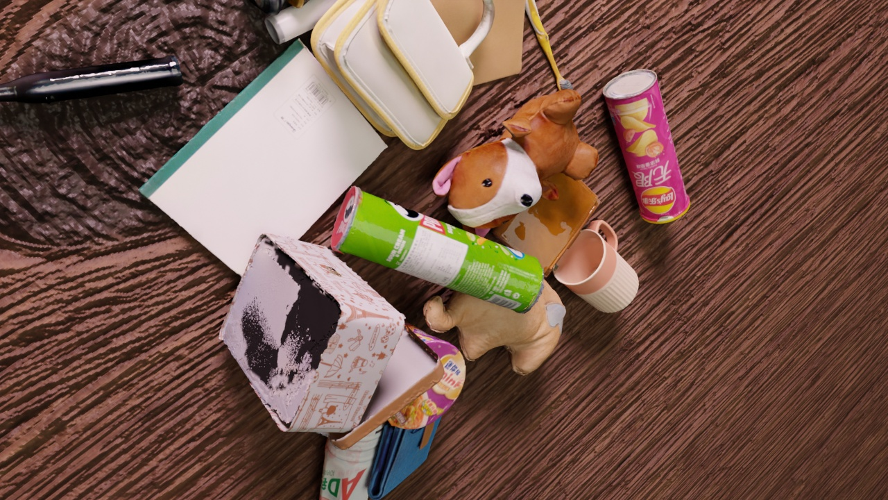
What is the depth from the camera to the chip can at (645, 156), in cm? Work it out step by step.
Edge pixels: (627, 71), (667, 223)
Actual span across the view: about 21.5 cm
Span in pixels = sqrt((667 - 627)^2 + (223 - 71)^2) = 157 px
Focal length: about 640 px
Depth = focal length * actual span / span in pixels = 640 * 21.5 / 157 = 87.6 cm
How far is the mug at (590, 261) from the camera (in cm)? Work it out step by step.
Edge pixels: (571, 244), (636, 294)
Actual span across the view: about 11.5 cm
Span in pixels = sqrt((636 - 571)^2 + (294 - 244)^2) = 82 px
Depth = focal length * actual span / span in pixels = 640 * 11.5 / 82 = 89.8 cm
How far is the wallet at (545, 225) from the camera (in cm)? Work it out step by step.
Edge pixels: (580, 180), (524, 252)
Actual span across the view: about 12.0 cm
Span in pixels = sqrt((580 - 524)^2 + (252 - 180)^2) = 91 px
Depth = focal length * actual span / span in pixels = 640 * 12.0 / 91 = 84.4 cm
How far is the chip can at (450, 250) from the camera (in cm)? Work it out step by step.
Edge pixels: (337, 216), (540, 294)
Actual span across the view: about 24.1 cm
Span in pixels = sqrt((540 - 337)^2 + (294 - 216)^2) = 217 px
Depth = focal length * actual span / span in pixels = 640 * 24.1 / 217 = 71.1 cm
